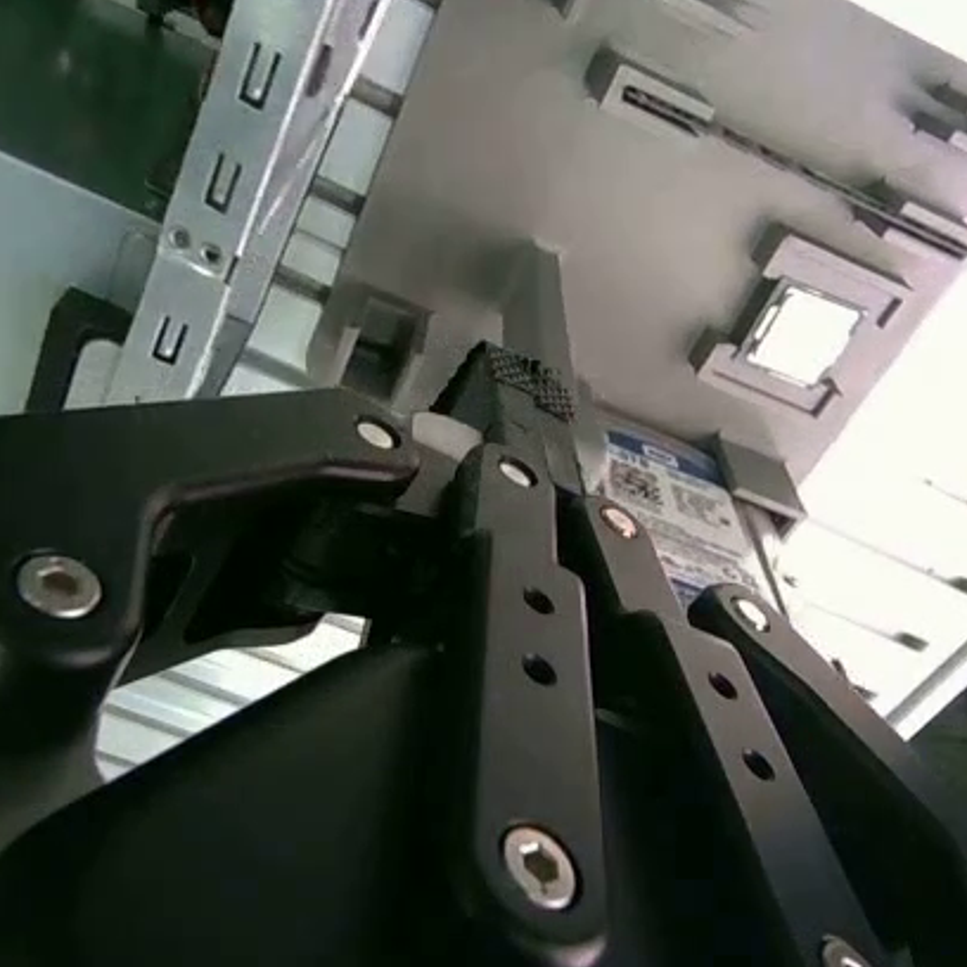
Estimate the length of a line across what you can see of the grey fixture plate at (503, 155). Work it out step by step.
Real span ≈ 21.4 cm
Opposite edges: (409, 94), (903, 341)
Span in the image = √((903 − 409)² + (341 − 94)²) = 552 px
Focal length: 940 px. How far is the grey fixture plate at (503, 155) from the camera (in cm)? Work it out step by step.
Depth = focal length × real span ÷ span in the image = 940 × 21.4 ÷ 552 = 36.4 cm
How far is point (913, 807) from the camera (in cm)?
9.7
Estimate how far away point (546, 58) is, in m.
0.322
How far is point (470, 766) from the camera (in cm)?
7.1
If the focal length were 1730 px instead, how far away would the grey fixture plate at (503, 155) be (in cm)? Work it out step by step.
Depth = focal length × real span ÷ span in the image = 1730 × 21.4 ÷ 552 = 67.1 cm
